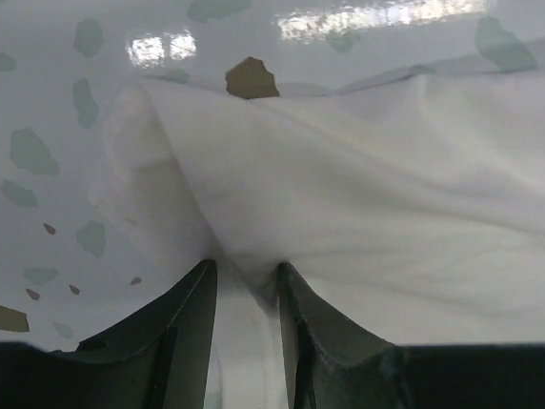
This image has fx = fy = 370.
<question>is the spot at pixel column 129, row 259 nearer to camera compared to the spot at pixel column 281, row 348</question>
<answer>yes</answer>
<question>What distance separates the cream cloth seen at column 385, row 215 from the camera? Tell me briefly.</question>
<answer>It's 15.0 centimetres away.</answer>
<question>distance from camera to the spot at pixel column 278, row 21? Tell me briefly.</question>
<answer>12.4 centimetres from the camera.</answer>
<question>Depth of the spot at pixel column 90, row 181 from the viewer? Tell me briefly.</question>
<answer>13.9 centimetres or so.</answer>
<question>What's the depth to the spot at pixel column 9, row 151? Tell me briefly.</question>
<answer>Maybe 13.2 centimetres.</answer>
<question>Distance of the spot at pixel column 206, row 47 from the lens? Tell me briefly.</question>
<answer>About 12.5 centimetres from the camera.</answer>
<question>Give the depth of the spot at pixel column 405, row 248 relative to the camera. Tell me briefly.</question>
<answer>Its depth is about 15.6 centimetres.</answer>
